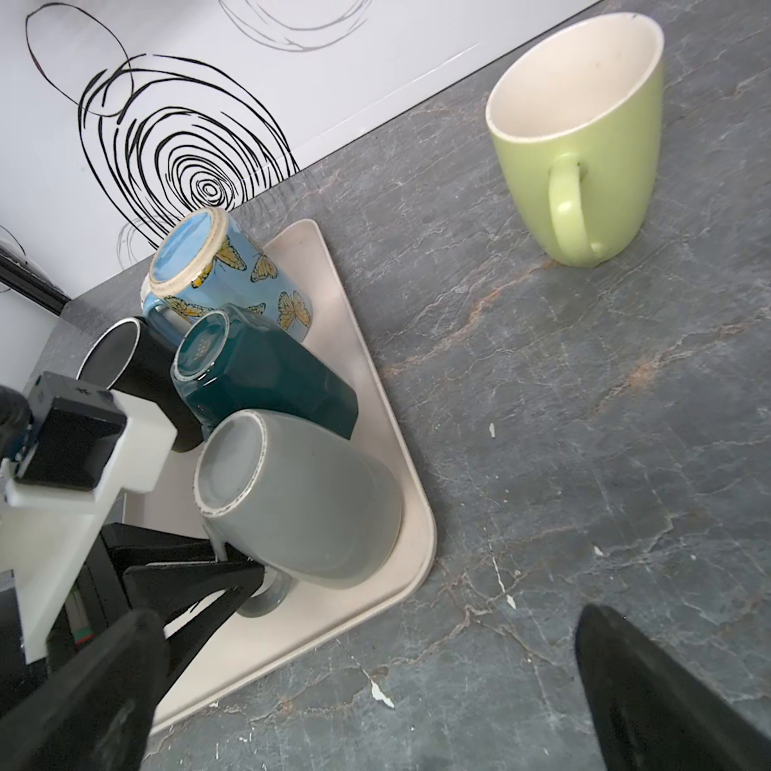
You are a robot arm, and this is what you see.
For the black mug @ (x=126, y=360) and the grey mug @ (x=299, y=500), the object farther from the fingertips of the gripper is the black mug.
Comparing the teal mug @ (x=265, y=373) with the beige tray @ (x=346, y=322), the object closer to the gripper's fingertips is the teal mug.
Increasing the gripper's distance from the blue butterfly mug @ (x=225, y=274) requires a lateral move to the right.
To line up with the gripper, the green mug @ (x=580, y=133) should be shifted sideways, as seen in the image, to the left.
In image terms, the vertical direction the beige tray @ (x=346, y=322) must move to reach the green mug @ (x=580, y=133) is up.
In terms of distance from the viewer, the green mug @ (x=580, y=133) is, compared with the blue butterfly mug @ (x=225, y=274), closer.
